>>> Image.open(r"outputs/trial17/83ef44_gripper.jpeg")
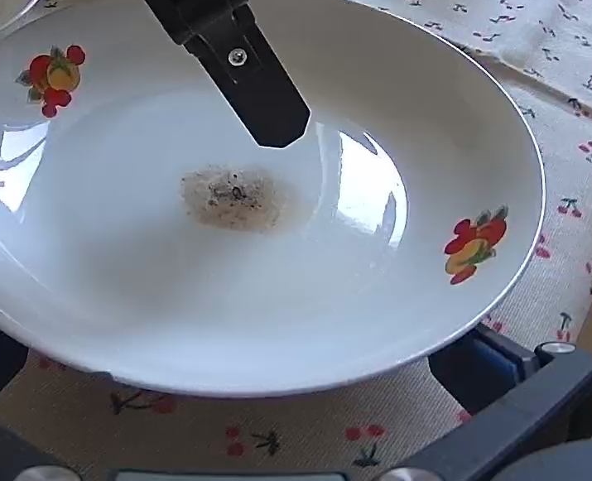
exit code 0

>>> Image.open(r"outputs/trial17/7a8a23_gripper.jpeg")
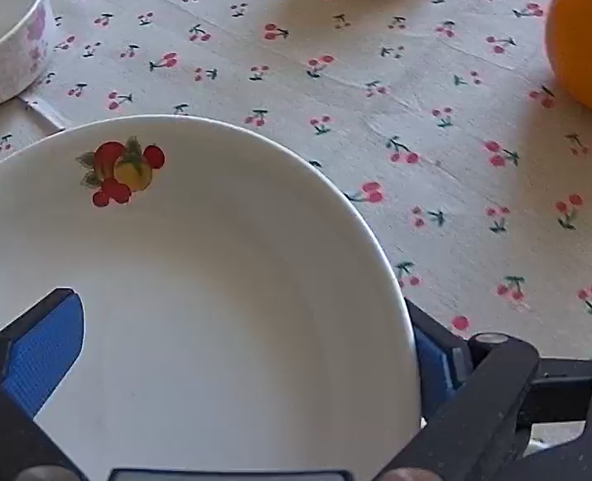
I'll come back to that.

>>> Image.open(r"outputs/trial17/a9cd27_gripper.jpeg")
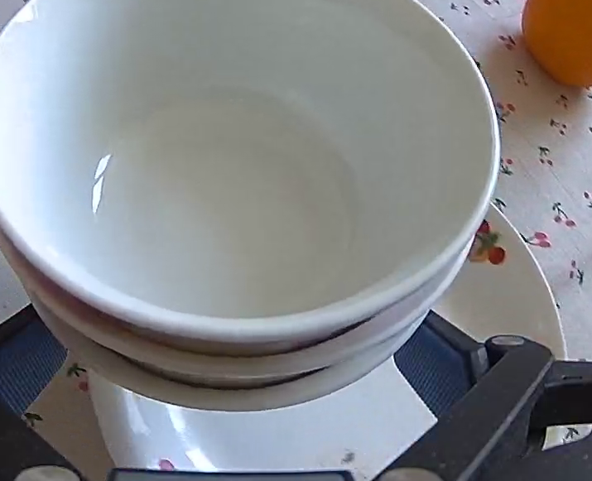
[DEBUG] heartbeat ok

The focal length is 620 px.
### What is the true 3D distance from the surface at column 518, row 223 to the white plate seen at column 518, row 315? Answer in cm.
8.2 cm

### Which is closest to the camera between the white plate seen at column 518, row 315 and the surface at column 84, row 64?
the surface at column 84, row 64

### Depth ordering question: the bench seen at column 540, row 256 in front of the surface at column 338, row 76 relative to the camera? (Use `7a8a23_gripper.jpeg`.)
yes

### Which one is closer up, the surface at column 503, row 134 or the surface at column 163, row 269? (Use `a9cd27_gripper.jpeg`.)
the surface at column 163, row 269

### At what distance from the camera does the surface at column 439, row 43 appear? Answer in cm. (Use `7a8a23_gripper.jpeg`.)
31.3 cm

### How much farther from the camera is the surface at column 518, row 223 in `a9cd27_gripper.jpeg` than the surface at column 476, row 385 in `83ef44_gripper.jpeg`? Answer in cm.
20.6 cm

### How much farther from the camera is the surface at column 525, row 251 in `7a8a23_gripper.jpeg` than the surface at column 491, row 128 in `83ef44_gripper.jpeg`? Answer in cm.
7.3 cm

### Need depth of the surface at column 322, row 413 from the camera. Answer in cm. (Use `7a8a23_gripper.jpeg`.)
13.5 cm

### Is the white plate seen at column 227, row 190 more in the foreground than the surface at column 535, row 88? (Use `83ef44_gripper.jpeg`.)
yes

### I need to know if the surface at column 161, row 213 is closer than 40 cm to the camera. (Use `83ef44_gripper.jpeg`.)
yes

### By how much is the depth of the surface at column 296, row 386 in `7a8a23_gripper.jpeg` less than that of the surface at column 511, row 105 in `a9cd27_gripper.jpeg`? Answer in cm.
22.0 cm

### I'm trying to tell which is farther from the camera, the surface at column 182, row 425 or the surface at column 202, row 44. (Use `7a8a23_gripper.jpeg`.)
the surface at column 202, row 44

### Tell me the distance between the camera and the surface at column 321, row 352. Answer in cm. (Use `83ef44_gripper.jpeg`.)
13.1 cm

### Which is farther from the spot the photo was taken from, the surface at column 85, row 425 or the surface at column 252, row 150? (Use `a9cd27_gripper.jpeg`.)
the surface at column 85, row 425

